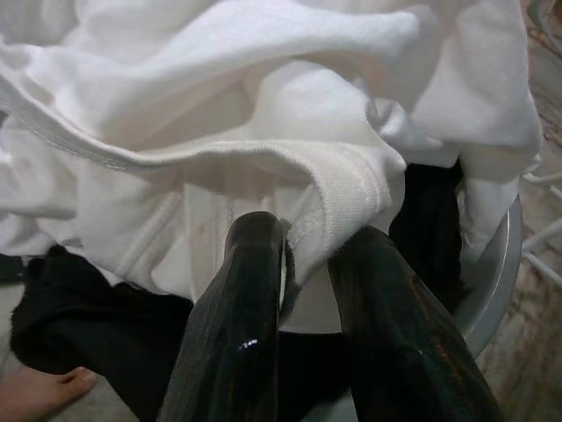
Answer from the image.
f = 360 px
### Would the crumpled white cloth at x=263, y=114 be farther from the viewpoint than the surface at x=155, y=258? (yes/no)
no

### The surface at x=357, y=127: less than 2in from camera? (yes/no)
no

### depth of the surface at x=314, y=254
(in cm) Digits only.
7.5

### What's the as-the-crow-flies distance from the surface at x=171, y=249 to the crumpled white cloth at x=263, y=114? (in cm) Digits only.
6.6

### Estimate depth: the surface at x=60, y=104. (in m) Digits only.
0.120

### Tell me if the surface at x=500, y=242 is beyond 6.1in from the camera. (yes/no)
yes

